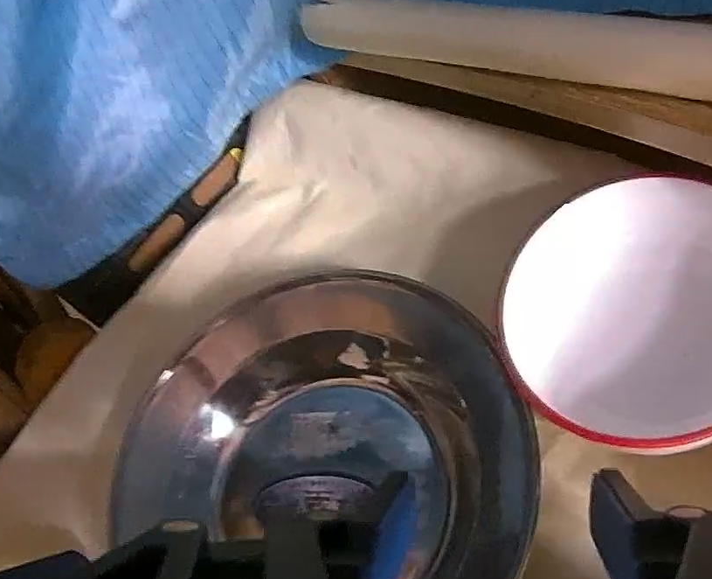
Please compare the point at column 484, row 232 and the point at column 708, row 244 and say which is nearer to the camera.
Depth-wise, of the point at column 484, row 232 and the point at column 708, row 244, the nearer is the point at column 708, row 244.
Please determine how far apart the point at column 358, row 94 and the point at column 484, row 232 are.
The real-world distance between the point at column 358, row 94 and the point at column 484, row 232 is approximately 86 millimetres.
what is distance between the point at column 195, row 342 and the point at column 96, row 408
Straight-line distance, the point at column 195, row 342 to the point at column 96, row 408: 60 millimetres.
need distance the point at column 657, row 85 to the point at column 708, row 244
The distance from the point at column 657, row 85 to the point at column 708, row 244 is 53 millimetres.
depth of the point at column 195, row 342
The point at column 195, row 342 appears at a camera distance of 251 millimetres.
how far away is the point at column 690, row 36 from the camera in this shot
The distance between the camera and the point at column 690, row 36 comes out to 145 millimetres.
